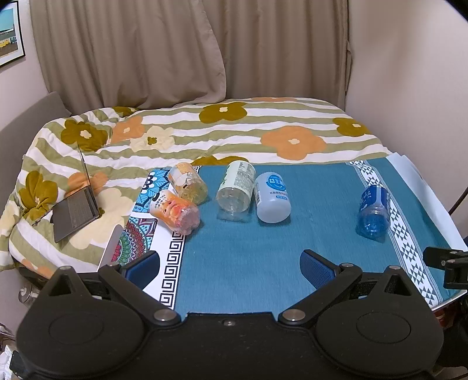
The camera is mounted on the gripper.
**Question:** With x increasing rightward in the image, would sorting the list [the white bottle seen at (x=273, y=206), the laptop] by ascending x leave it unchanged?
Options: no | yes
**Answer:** no

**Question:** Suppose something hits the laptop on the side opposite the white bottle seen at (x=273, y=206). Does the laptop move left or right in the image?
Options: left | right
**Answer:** right

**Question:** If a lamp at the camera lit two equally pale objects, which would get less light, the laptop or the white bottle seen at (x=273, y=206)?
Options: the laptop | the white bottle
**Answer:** the laptop

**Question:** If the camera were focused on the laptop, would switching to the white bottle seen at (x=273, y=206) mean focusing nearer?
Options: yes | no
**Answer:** yes

